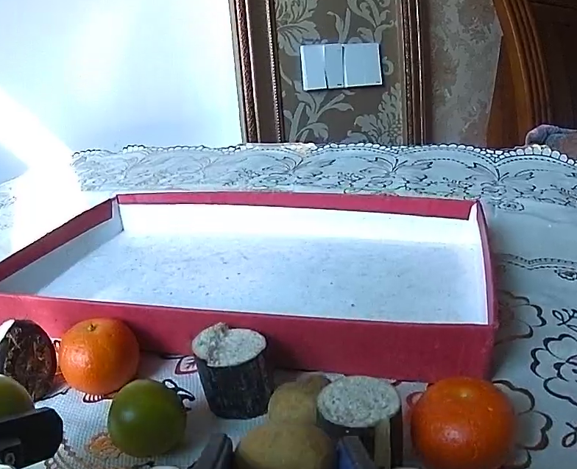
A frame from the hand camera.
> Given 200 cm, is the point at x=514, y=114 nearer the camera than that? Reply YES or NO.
YES.
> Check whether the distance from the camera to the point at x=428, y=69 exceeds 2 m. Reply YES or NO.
NO.
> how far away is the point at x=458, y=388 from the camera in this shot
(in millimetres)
201 mm.
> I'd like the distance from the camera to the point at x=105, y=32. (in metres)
0.933 m.
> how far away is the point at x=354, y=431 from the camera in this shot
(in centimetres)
18.5 cm.
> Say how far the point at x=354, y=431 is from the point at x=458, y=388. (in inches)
1.9 in.
